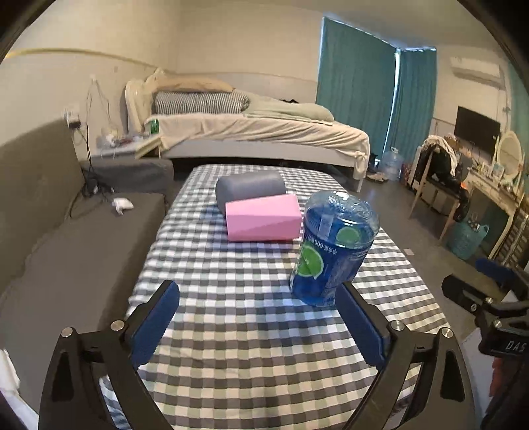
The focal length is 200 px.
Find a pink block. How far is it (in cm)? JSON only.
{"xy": [274, 217], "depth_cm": 25.9}
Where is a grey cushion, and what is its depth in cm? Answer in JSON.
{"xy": [94, 256], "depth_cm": 47.8}
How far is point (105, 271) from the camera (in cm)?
44.4
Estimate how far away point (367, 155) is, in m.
1.61
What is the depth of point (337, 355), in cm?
15.3
